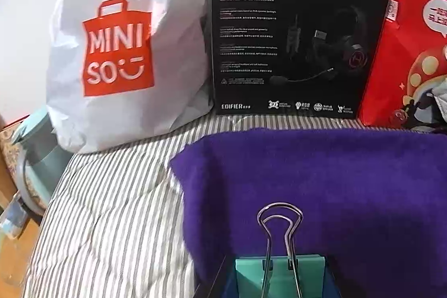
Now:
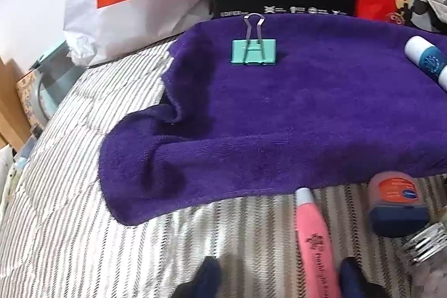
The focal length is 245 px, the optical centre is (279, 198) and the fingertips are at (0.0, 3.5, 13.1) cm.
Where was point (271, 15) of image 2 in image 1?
[280, 120]
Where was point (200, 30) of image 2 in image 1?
[209, 152]
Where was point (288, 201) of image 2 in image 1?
out of view
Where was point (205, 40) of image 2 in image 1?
[215, 166]
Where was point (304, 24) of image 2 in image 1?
[317, 141]
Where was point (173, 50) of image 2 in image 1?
[179, 176]
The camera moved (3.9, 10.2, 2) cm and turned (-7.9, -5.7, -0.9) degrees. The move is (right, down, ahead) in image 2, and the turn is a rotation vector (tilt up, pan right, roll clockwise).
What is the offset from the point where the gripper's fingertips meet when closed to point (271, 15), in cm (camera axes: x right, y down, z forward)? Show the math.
In image 1: (280, 120)
Lens distortion: too large to triangulate
Estimated depth ≈ 22.0 cm
Right of the camera ≈ -0.9 cm
Down from the camera ≈ -20.6 cm
From the fingertips = (right, down, depth) - fingertips = (-0.9, -20.6, 22.0) - (0.0, 3.5, 13.1) = (-0.9, -24.1, 8.9) cm
Between the fingers? no
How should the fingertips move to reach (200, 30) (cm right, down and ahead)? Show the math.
In image 1: (209, 152)
Lens distortion: too large to triangulate
Estimated depth ≈ 21.1 cm
Right of the camera ≈ -8.6 cm
Down from the camera ≈ -18.2 cm
From the fingertips = (right, down, depth) - fingertips = (-8.6, -18.2, 21.1) - (0.0, 3.5, 13.1) = (-8.6, -21.7, 8.0) cm
Between the fingers? no
